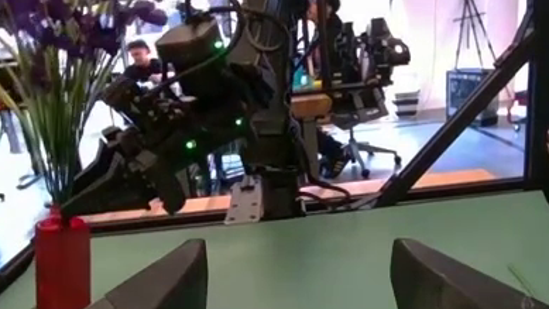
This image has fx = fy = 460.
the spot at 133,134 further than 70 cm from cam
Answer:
no
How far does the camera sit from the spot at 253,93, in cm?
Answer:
approximately 50.2 cm
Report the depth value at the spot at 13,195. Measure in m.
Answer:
approximately 3.927 m
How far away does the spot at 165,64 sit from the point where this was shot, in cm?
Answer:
approximately 43.8 cm
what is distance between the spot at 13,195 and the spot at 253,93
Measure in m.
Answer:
approximately 4.144 m
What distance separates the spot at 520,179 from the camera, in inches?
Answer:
approximately 26.1 in
